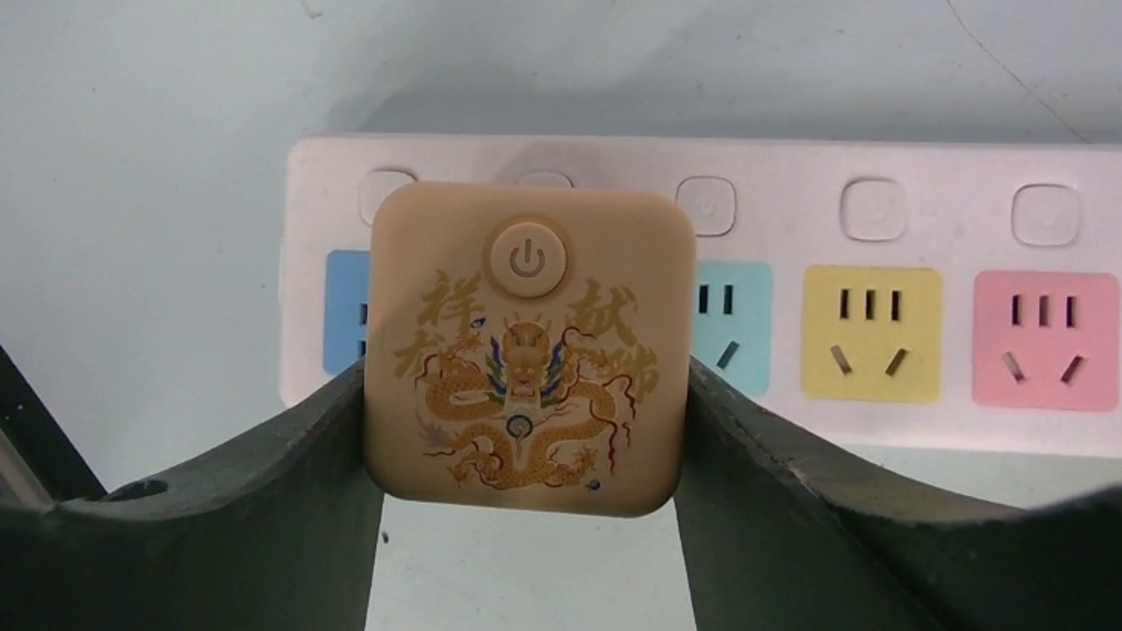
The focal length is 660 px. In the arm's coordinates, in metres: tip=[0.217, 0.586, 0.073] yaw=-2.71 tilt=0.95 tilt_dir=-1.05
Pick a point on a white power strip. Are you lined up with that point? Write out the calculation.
White power strip: pixel (908, 349)
Going straight down, the gripper lands at: (526, 367)
Error right in the picture ≈ 0.093 m
Error up in the picture ≈ 0.004 m
Picture right, in the arm's axes = (cos(yaw), sin(yaw)) = (cos(-2.71), sin(-2.71)) = (-0.908, -0.418)
Picture up, in the arm's axes = (-sin(yaw), cos(yaw)) = (0.418, -0.908)
Move = error right × picture right + error up × picture up = 0.093 × (-0.908, -0.418) + 0.004 × (0.418, -0.908) = (-0.083, -0.043) m
Goal = tip + move = (0.217, 0.586) + (-0.083, -0.043) = (0.134, 0.543) m
Length of the move = √((-0.083)² + (-0.043)²) = 0.093 m
Lined up (within 0.02 m)? 0.093 ≥ 0.02, so no
